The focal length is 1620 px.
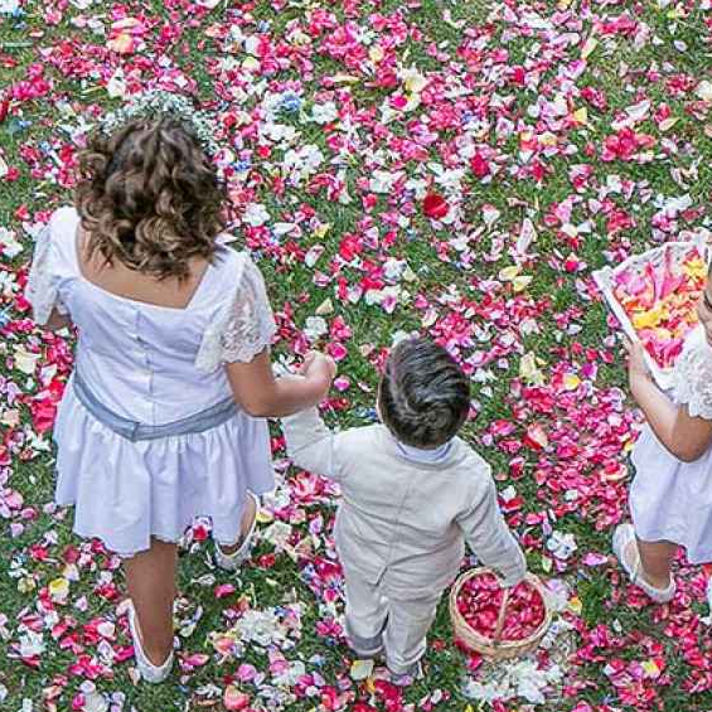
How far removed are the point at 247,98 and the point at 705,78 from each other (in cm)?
174

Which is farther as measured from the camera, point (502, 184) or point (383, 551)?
point (502, 184)

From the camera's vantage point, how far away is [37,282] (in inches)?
160

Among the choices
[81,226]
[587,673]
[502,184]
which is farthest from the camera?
[502,184]

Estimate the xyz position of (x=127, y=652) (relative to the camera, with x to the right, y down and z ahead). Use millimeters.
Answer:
(-687, 893, 4920)

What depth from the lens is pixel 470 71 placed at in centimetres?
615

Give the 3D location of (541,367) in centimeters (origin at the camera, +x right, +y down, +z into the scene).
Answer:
(63, 4, 547)

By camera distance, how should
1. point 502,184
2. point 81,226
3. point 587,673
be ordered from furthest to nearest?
point 502,184
point 587,673
point 81,226

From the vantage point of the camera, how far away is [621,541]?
501cm

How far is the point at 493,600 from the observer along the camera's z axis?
4.93m

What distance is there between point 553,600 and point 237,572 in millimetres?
990

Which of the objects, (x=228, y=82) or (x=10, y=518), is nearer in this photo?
(x=10, y=518)

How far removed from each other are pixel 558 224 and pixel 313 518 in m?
1.44

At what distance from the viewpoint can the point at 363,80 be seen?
20.2 ft

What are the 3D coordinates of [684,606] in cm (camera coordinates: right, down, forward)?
(102, 78, 500)

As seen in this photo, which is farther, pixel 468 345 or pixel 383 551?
pixel 468 345

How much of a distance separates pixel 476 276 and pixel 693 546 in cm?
152

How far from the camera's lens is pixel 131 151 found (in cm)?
366

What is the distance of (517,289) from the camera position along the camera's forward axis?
5621mm

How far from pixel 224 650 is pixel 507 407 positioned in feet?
4.05

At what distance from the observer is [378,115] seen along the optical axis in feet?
19.8

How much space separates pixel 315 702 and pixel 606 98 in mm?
2605

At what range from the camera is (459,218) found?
5776 mm
